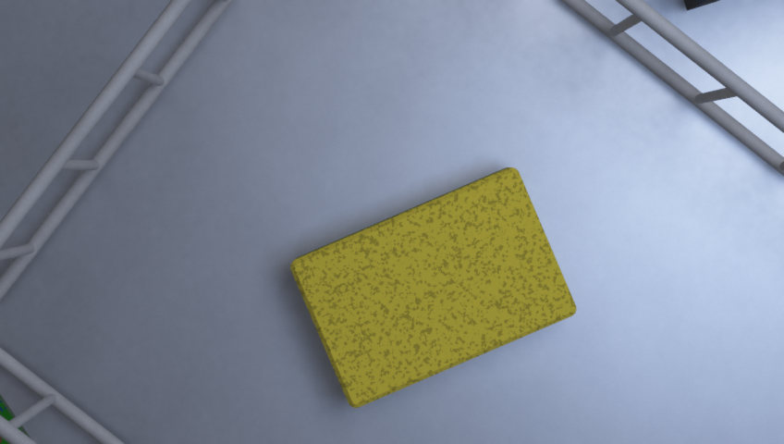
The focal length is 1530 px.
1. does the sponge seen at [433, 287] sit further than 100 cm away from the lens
No.
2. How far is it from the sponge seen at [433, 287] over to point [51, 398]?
18.2 cm.
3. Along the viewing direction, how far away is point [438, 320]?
69.0 cm.
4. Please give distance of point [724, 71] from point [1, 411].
115.5 cm.
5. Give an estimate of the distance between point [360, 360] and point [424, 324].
3.4 cm.
